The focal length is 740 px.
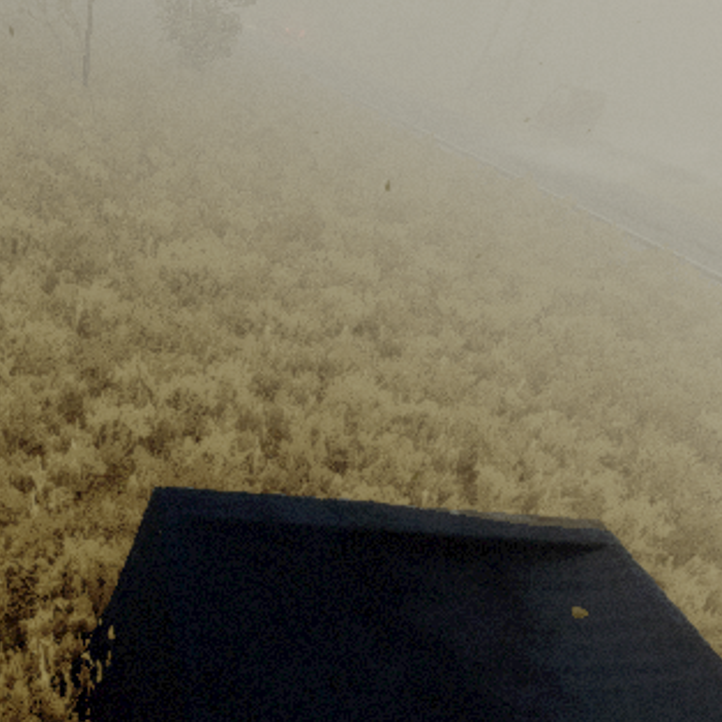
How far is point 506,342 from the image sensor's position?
444 inches

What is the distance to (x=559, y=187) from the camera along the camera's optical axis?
26.2 meters

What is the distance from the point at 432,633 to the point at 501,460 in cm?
410

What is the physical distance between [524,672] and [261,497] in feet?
5.48

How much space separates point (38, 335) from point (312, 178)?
431 inches

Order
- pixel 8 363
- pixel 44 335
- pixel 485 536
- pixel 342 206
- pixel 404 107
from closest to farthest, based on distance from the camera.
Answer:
pixel 485 536, pixel 8 363, pixel 44 335, pixel 342 206, pixel 404 107

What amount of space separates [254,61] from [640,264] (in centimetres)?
2329

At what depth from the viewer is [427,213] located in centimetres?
1717

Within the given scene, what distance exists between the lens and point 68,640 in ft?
13.1

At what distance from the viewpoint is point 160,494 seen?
3673 millimetres

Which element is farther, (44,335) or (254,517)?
(44,335)

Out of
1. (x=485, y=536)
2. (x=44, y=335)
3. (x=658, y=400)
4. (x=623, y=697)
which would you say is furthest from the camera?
(x=658, y=400)

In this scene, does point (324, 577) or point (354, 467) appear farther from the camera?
point (354, 467)

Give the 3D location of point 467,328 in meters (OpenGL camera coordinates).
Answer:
(1.47, 0.38, -11.37)

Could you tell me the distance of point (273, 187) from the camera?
15762mm

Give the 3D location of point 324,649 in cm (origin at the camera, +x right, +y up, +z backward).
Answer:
(-17, -141, -344)

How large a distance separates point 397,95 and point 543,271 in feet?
89.6

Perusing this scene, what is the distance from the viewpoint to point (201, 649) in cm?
282

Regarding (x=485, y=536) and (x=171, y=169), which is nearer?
(x=485, y=536)

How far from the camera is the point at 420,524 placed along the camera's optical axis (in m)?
4.16

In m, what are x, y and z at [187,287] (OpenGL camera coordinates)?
(-2.34, 0.94, -9.97)
